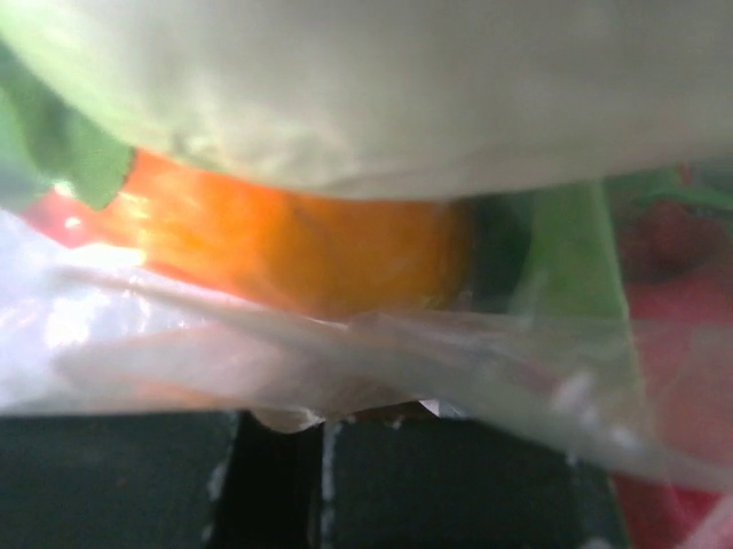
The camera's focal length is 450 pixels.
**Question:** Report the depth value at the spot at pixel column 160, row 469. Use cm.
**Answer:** about 3.1cm

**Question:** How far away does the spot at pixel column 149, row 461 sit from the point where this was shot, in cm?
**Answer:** about 3.1cm

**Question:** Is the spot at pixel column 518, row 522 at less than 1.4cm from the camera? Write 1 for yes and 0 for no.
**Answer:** 0

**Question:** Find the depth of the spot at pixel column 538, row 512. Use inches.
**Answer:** about 1.2in

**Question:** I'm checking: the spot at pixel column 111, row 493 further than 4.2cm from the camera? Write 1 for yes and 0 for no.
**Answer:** 0

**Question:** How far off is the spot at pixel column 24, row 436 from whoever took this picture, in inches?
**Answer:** about 1.3in

